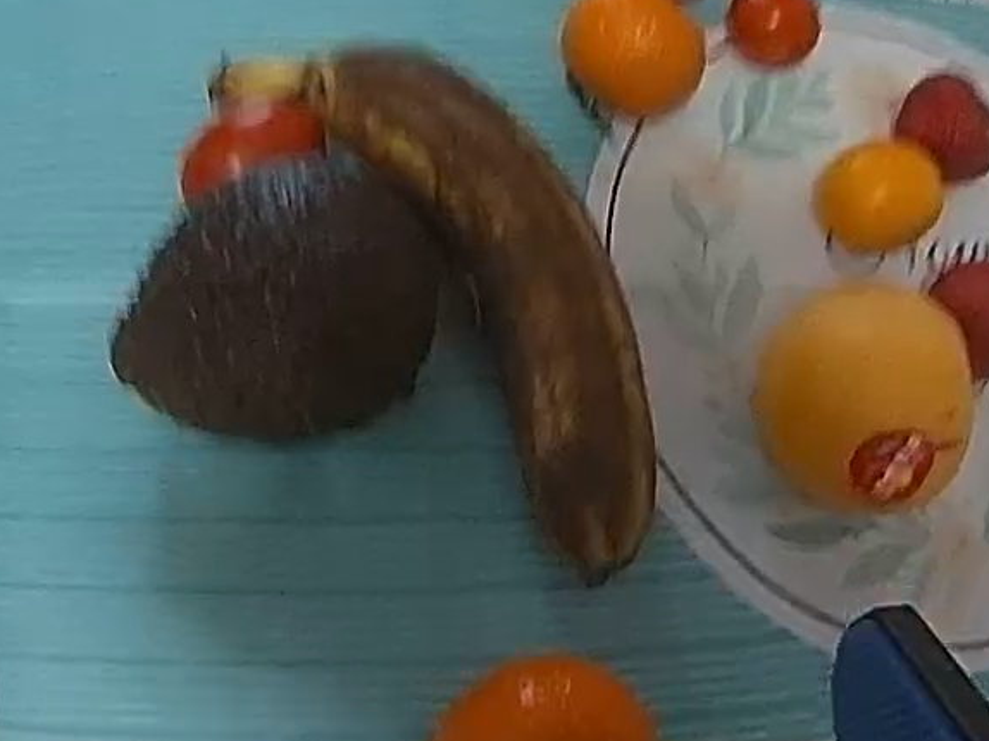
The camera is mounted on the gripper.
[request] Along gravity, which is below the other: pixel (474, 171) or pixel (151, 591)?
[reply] pixel (151, 591)
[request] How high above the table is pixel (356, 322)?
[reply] 5.0 cm
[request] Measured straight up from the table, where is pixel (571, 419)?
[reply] 2.9 cm
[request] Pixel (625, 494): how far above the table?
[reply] 2.6 cm
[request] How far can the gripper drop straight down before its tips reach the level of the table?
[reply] 11.3 cm
